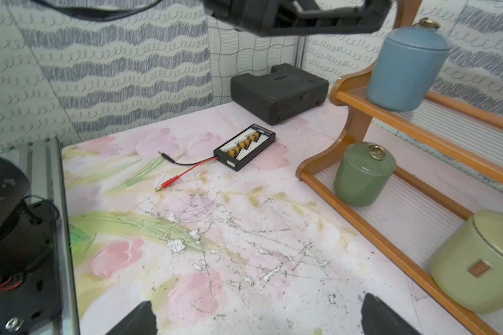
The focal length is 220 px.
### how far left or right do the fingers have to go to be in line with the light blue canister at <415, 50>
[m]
right 0.182

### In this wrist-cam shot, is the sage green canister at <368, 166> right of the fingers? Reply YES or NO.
YES

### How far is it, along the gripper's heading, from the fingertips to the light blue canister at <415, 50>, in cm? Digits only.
23.1

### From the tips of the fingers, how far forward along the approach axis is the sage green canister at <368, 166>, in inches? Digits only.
9.1

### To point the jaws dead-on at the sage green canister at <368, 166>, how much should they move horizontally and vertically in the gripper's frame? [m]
right 0.159; down 0.025

